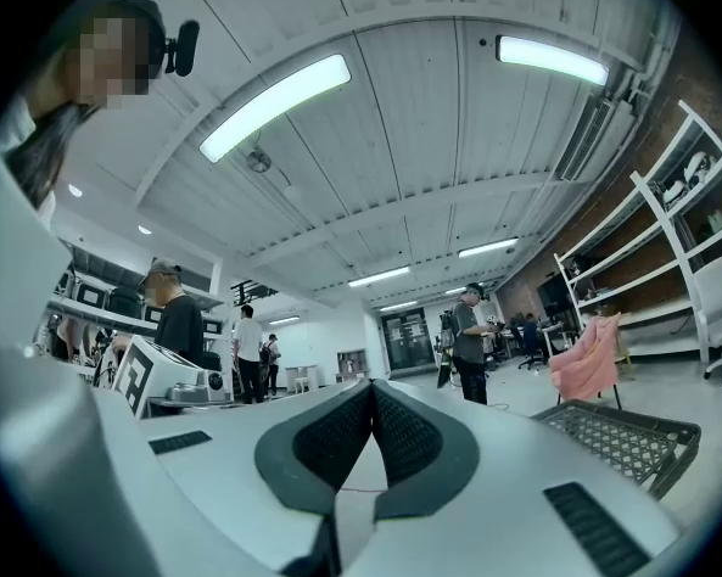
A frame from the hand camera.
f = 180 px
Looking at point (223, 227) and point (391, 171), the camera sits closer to point (391, 171).
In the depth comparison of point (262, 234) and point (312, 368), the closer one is point (262, 234).
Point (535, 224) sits 2.95 m from the camera.
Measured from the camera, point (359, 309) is 5.02 m away.
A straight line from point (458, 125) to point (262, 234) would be 2.89 m long.
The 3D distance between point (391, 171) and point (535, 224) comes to 3.63 m.
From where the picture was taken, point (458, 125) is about 1.35 m away.
